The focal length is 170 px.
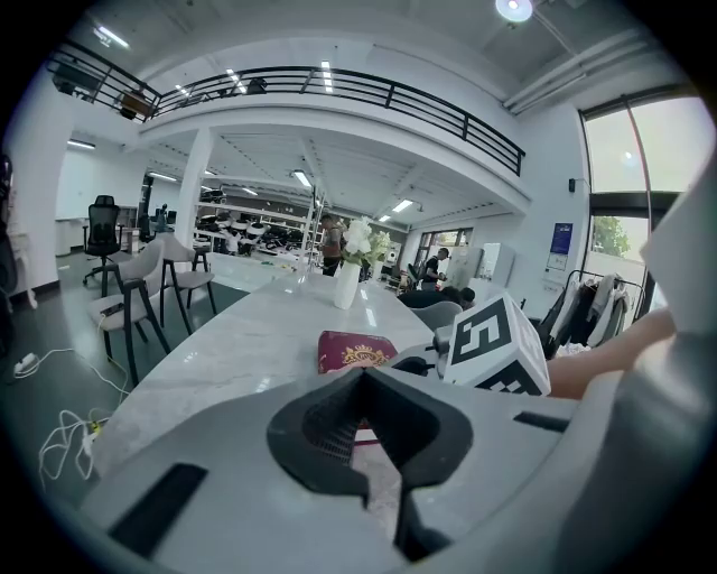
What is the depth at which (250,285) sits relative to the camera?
2472 mm

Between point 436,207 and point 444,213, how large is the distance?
37.3 cm

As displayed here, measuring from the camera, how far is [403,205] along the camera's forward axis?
12.451 feet

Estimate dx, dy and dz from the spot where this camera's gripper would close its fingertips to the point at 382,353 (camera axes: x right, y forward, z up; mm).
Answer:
(39, 219, -87)

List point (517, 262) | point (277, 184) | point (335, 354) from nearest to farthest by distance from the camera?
point (335, 354)
point (277, 184)
point (517, 262)

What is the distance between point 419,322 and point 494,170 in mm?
2832

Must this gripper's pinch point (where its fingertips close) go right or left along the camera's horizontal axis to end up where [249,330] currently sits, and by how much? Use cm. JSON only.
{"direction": "left", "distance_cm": 26.3}

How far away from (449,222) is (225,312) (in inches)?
202.81

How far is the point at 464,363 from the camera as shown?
0.105 meters

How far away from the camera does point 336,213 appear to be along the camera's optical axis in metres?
4.959

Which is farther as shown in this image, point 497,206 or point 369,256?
point 497,206

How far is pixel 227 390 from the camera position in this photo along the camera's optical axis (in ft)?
0.622

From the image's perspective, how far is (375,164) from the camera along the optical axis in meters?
2.847

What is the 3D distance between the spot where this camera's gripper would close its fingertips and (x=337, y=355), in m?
0.200

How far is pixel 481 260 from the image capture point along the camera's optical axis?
270.6cm

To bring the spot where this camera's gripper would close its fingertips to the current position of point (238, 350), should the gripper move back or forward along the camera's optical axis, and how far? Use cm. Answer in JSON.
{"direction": "forward", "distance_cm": 16.5}

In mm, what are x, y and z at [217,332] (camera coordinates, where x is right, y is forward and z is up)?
(-306, 297, -103)

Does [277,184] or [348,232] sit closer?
[348,232]

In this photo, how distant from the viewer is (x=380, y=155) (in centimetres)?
252.3

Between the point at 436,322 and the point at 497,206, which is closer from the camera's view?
the point at 436,322

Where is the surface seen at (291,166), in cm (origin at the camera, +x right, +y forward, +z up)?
(-165.4, 349.8, 290.3)

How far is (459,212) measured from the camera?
3.843 meters

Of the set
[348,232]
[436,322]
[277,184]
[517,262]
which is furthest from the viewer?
[517,262]

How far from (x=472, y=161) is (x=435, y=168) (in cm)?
58.8

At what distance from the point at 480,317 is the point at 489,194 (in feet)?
10.450

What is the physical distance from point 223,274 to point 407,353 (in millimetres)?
3311

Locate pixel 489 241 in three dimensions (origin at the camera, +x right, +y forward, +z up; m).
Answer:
(2.697, 2.979, 0.904)
